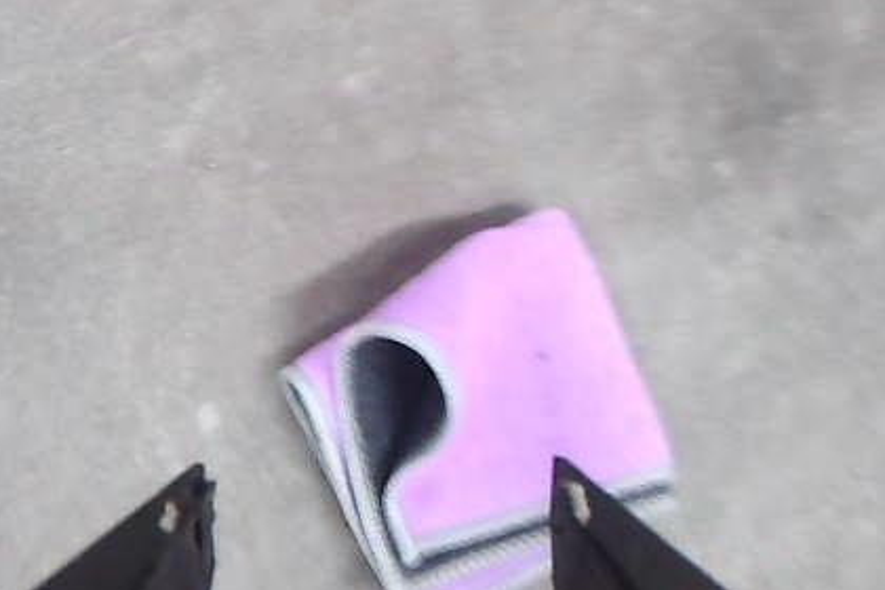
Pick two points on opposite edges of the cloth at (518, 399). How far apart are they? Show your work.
Real span ≈ 12.6 cm
Edges: (337, 498), (626, 342)
Span in pixels = √((626 - 337)² + (498 - 342)²) = 328 px
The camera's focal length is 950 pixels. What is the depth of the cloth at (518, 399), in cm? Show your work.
Depth = focal length × real span / span in pixels = 950 × 12.6 / 328 = 36.5 cm
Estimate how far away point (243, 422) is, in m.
0.349
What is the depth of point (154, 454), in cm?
33.8
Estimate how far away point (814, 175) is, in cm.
45.0
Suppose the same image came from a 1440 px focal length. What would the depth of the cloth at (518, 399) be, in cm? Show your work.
Depth = focal length × real span / span in pixels = 1440 × 12.6 / 328 = 55.3 cm
